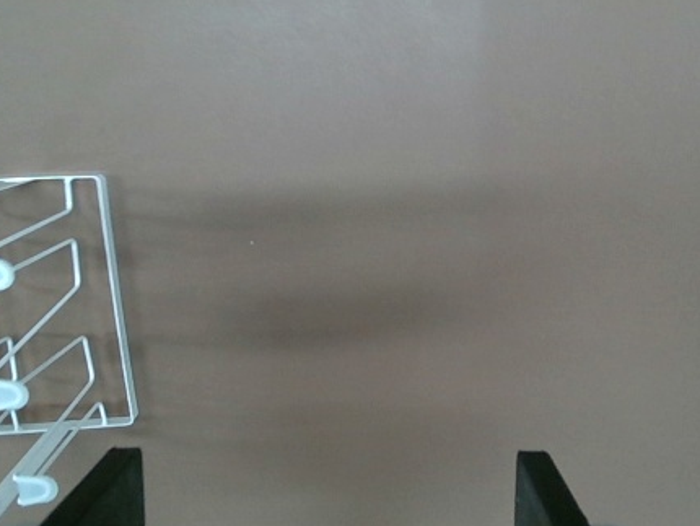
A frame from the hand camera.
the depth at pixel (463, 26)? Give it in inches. The depth is 19 in.
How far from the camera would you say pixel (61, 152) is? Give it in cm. It's roughly 52 cm from the lens.
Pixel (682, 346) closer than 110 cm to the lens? Yes.
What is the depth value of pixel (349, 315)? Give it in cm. That's 56 cm.
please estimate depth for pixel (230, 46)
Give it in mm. I'd estimate 498 mm.
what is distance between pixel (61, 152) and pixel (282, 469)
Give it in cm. My estimate is 35 cm.
